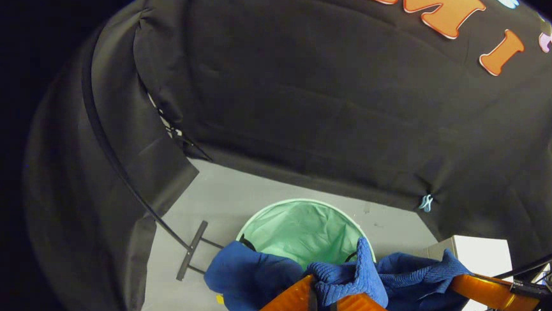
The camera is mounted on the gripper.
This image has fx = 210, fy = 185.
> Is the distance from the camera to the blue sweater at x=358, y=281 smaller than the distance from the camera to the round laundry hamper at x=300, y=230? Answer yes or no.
yes
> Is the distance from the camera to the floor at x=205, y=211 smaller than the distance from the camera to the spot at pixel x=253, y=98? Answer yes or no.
no
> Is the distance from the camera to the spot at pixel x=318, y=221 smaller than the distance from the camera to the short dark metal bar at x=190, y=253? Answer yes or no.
yes
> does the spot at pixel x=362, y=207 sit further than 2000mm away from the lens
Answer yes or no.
no
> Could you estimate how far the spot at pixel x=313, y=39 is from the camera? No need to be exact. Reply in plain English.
Measured from the camera, the spot at pixel x=313, y=39 is 19in away.
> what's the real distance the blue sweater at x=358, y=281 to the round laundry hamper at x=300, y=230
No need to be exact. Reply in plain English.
Straight-line distance, the blue sweater at x=358, y=281 to the round laundry hamper at x=300, y=230: 22in.
